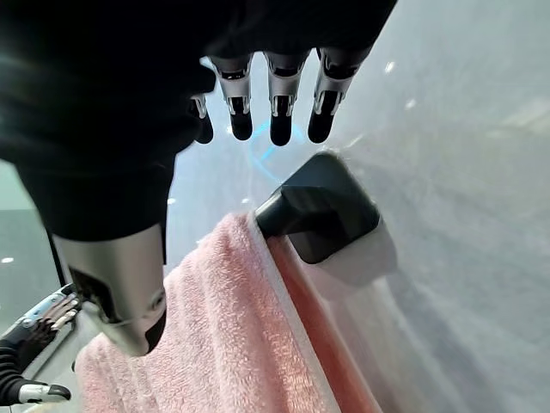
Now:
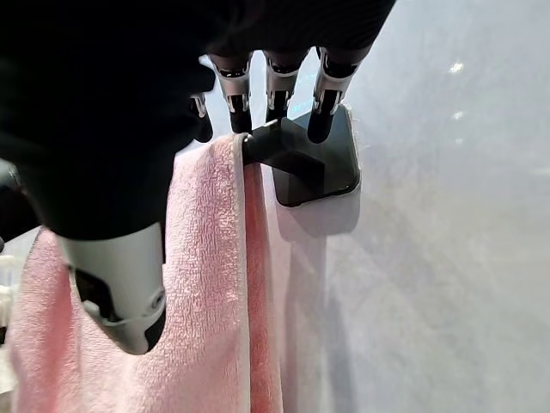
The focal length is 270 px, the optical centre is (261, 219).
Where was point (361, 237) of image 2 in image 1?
[409, 270]
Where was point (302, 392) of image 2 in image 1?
out of view
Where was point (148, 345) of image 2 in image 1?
on the gripper
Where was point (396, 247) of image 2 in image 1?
[451, 269]
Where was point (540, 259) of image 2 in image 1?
out of view
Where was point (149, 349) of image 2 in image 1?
on the gripper
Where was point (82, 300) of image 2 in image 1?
on the gripper
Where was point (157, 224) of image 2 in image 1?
on the gripper
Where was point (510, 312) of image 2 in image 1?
out of view
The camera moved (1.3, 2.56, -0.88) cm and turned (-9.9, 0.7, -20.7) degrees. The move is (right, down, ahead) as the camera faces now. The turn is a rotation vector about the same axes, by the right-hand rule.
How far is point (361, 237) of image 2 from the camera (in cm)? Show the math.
Match in image 1: (409, 270)
Lens distortion: small
Without the rotation = (409, 270) rotated by (9.9, -0.7, 20.7) degrees = (382, 270)
Parallax in y = 270 - 237 = 33 px
Pixels from centre = 270 - 219 = 51 px
Depth = (focal length × move down - pixels from centre × move ahead) / parallax = (270 × 2.56 - 51 × (-0.88)) / 33 = (691.2 - (-44.88)) / 33 = 736.08 / 33 = 22.3 cm
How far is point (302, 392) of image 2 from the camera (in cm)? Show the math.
Match in image 1: out of view, so can't triangulate
Depth ≈ 23.3 cm
